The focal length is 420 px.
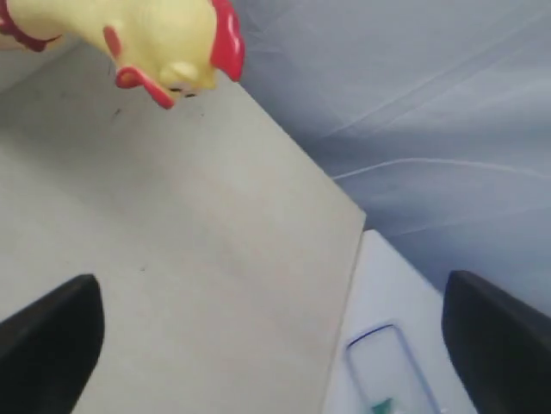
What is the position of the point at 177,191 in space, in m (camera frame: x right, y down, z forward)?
(-0.124, 0.003, 0.543)

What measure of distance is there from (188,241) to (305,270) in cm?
21.3

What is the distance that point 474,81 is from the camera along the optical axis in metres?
0.617

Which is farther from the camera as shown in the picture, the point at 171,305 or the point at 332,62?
the point at 332,62

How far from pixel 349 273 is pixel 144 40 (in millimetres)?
611

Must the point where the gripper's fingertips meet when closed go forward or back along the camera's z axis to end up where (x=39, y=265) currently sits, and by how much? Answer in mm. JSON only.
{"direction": "forward", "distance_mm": 297}

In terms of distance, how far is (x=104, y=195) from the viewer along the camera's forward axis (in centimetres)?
47.7

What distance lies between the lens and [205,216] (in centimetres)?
56.3

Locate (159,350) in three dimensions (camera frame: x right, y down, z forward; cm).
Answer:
(-12.8, 18.1, 47.8)

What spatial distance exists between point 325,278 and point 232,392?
23.9 cm

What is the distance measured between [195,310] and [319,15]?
0.455 meters

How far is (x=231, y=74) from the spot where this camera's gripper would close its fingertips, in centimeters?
11.8

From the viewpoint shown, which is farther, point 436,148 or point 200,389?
point 436,148

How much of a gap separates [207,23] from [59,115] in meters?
0.331

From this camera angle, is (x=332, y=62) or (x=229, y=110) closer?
(x=229, y=110)

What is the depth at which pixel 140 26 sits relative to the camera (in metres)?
0.204

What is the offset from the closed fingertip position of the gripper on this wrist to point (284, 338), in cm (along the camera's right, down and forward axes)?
(1.5, 18.0, 48.4)

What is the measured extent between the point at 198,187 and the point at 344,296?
32.4 cm

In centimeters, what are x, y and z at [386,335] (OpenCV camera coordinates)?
(20.0, 26.2, 76.4)

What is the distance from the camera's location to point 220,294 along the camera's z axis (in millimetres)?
550

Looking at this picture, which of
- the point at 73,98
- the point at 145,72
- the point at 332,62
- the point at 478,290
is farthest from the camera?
the point at 332,62

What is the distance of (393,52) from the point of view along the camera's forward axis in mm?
633

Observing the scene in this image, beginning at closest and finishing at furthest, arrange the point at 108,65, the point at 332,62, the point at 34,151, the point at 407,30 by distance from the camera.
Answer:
1. the point at 34,151
2. the point at 108,65
3. the point at 407,30
4. the point at 332,62

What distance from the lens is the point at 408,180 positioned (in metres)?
0.844

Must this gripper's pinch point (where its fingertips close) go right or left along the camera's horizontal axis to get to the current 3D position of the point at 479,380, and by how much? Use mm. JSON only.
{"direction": "right", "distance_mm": 50}

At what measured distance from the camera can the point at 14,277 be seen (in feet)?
1.316

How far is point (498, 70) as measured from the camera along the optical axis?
0.590 metres
